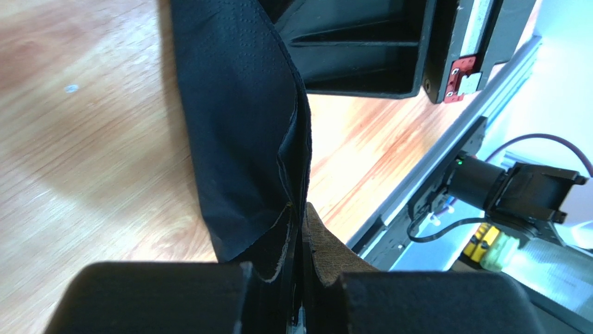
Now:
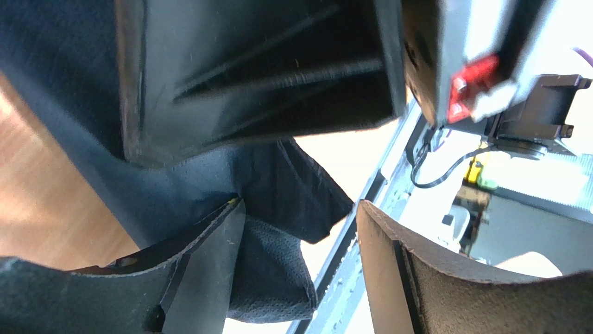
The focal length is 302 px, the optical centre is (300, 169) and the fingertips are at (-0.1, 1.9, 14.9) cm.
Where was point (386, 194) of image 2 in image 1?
[381, 239]
